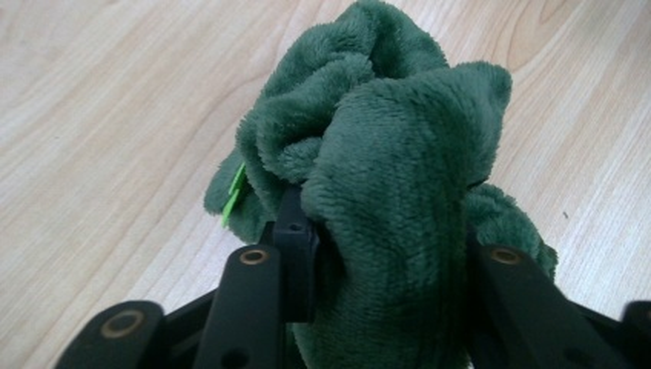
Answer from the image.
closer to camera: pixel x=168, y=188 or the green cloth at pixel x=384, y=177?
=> The green cloth at pixel x=384, y=177 is nearer.
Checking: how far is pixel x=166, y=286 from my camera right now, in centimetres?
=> Close to 17.6 centimetres.
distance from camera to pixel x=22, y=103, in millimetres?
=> Depth: 193 millimetres.
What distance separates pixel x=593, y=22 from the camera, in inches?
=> Its depth is about 7.8 inches.
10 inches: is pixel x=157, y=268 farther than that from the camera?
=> No
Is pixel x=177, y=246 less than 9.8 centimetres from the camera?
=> No
